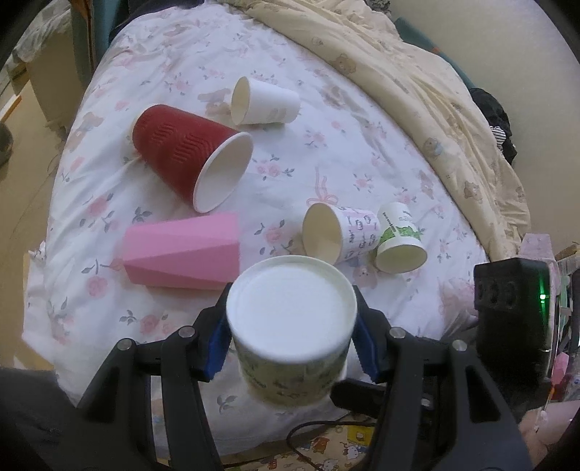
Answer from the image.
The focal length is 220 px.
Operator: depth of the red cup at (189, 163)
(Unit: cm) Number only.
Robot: 16.2
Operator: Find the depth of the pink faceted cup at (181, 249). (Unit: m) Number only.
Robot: 0.149
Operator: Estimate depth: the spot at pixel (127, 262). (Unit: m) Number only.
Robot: 0.136
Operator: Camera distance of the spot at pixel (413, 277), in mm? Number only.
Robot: 297
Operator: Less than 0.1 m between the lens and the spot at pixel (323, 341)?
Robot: Yep
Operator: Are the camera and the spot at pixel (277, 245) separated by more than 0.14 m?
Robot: Yep
